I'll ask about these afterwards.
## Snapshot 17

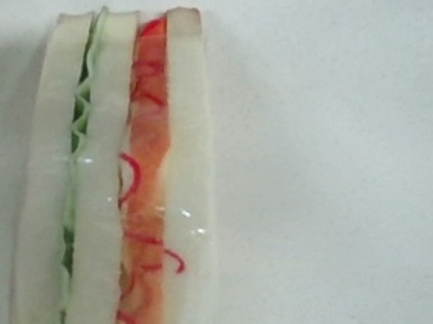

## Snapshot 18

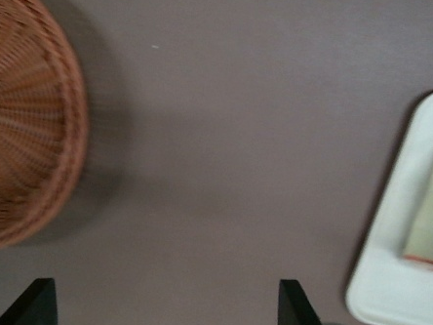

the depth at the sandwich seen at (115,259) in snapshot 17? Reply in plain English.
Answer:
The sandwich seen at (115,259) in snapshot 17 is at a depth of 14.0 cm.
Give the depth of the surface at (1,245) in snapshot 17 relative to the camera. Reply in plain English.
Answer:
The surface at (1,245) in snapshot 17 appears at a camera distance of 20.8 cm.
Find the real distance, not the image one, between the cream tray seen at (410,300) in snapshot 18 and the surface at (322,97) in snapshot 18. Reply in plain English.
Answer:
The surface at (322,97) in snapshot 18 lies at a distance from the cream tray seen at (410,300) in snapshot 18 of about 24.7 cm.
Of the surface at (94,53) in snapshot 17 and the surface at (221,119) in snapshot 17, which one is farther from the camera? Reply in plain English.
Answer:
Given the surface at (221,119) in snapshot 17 and the surface at (94,53) in snapshot 17, the farther one from the lens is the surface at (221,119) in snapshot 17.
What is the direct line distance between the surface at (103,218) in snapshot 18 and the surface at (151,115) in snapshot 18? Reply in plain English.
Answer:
The vector from the surface at (103,218) in snapshot 18 to the surface at (151,115) in snapshot 18 has a length of 13.0 cm.
